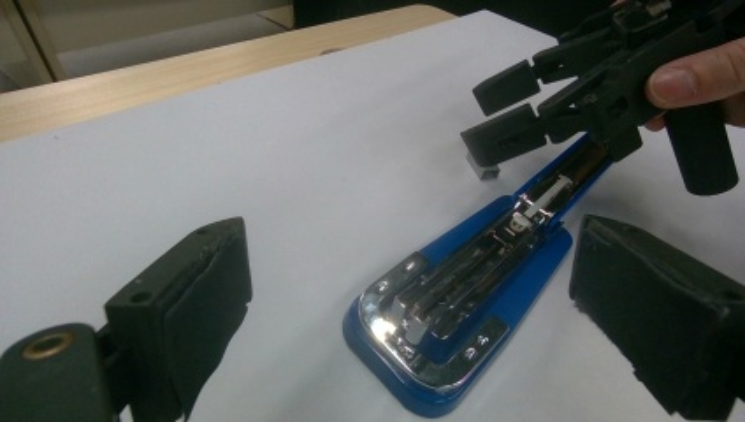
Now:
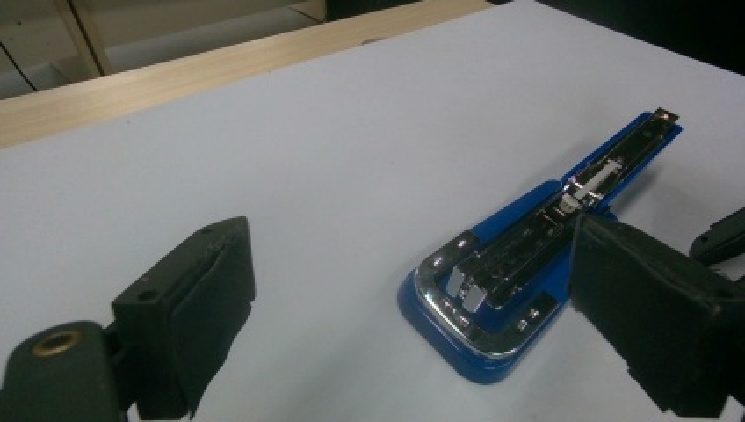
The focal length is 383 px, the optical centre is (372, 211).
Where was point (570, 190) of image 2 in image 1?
[520, 208]
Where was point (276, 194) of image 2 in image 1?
[218, 215]
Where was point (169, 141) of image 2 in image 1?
[103, 158]
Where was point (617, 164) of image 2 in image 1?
[568, 179]
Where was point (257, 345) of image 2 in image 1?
hidden
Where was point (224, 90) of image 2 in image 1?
[168, 103]
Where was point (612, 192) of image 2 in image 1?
[562, 209]
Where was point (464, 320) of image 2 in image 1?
[409, 351]
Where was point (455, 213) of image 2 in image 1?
[408, 232]
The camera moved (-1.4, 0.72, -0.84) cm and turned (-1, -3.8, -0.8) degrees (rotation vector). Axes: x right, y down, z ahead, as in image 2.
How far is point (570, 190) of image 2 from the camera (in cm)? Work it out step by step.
Match in image 1: (520, 208)
Lens distortion: small
Without the rotation = (520, 208) rotated by (1, 3.8, 0.8) degrees = (550, 203)
Shift in x = 550 - 570 = -20 px
Pixels from centre = 550 - 372 = 178 px
Depth = (focal length * move right - pixels from centre * move ahead) / shift = (383 * (-1.4) - 178 * (-0.84)) / (-20) = (-536.2 - (-149.52)) / (-20) = -386.68 / (-20) = 19.3 cm
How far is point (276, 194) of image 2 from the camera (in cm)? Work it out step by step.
Match in image 1: (218, 215)
Lens distortion: small
Without the rotation = (218, 215) rotated by (1, 3.8, 0.8) degrees = (247, 206)
Shift in x = 247 - 276 = -29 px
Pixels from centre = 247 - 372 = -125 px
Depth = (focal length * move right - pixels from centre * move ahead) / shift = (383 * (-1.4) - (-125) * (-0.84)) / (-29) = (-536.2 - 105) / (-29) = -641.2 / (-29) = 22.1 cm
